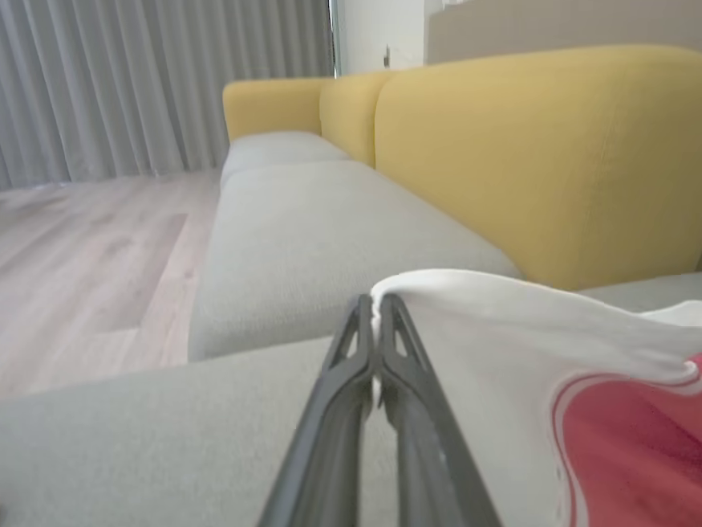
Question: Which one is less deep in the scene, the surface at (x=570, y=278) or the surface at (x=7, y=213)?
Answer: Of the surface at (x=570, y=278) and the surface at (x=7, y=213), nearest the camera position is the surface at (x=570, y=278).

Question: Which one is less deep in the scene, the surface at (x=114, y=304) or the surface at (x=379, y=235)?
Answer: Of the surface at (x=114, y=304) and the surface at (x=379, y=235), nearest the camera position is the surface at (x=379, y=235).

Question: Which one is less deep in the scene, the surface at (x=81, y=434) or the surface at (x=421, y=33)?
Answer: Of the surface at (x=81, y=434) and the surface at (x=421, y=33), nearest the camera position is the surface at (x=81, y=434).

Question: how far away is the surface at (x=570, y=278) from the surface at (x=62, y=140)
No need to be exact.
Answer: distance from the surface at (x=62, y=140) to the surface at (x=570, y=278) is roughly 3.9m

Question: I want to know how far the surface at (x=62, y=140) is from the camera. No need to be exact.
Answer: Seen from the camera, the surface at (x=62, y=140) lies at a depth of 3.2m.

